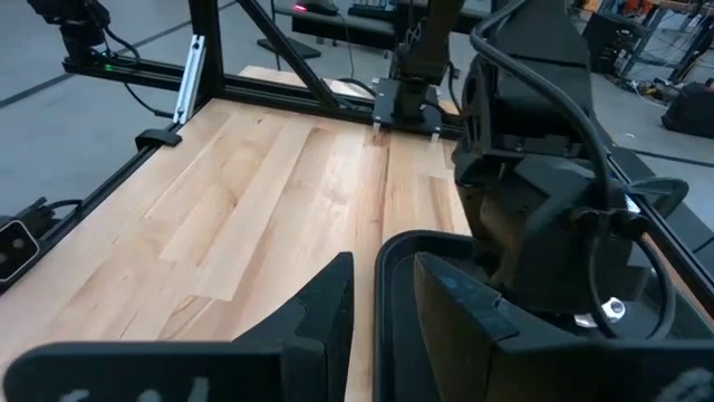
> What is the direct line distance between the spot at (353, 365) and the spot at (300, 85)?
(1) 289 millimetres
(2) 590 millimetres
2
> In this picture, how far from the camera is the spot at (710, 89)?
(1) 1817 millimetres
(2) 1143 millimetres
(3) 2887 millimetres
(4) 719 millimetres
3
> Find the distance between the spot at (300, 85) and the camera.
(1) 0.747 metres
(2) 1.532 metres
1
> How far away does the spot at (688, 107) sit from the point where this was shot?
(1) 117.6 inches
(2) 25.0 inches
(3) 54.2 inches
1
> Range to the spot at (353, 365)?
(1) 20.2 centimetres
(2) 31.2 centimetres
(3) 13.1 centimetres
2
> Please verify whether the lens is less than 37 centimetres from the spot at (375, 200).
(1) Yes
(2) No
2
